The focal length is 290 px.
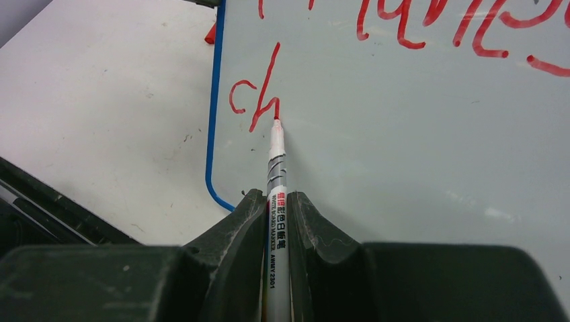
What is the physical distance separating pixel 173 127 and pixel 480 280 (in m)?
0.321

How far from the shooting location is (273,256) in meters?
0.111

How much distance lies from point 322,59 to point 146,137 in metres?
0.231

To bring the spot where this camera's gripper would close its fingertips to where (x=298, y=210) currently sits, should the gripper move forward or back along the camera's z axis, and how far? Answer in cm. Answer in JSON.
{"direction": "back", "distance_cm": 4.0}

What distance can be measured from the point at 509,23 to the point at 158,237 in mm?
281

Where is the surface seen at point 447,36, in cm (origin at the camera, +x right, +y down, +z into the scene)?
(7.4, -5.6, 13.0)

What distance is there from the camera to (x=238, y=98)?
0.199 meters

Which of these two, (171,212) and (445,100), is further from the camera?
(171,212)

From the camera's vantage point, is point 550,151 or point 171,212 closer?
point 550,151

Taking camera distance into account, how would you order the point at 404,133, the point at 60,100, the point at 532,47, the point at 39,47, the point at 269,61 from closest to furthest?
the point at 532,47 → the point at 404,133 → the point at 269,61 → the point at 60,100 → the point at 39,47

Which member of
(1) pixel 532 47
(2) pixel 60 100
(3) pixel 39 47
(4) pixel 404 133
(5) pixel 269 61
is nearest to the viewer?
(1) pixel 532 47

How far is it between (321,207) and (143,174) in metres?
0.195

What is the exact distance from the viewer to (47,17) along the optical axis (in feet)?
1.448

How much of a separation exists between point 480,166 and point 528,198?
2.5 centimetres

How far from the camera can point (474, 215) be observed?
14.9 centimetres

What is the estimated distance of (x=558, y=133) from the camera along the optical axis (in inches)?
4.78

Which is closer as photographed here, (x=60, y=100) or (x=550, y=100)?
(x=550, y=100)

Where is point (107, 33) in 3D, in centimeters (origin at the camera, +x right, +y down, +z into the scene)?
(-24.3, -17.7, 40.2)

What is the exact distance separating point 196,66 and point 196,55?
0.060 feet

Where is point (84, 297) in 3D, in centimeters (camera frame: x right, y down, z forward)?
(-1.9, 1.3, 2.8)

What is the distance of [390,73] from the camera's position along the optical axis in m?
0.146

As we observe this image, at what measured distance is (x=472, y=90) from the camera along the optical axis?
0.132 meters

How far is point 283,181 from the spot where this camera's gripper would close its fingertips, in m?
0.009

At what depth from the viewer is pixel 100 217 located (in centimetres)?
28.1

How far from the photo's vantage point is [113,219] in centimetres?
27.8

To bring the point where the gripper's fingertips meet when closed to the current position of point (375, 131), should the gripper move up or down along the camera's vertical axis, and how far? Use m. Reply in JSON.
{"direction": "up", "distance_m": 0.034}

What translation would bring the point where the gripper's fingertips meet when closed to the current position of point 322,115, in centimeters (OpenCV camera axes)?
(2.7, -4.5, 2.3)
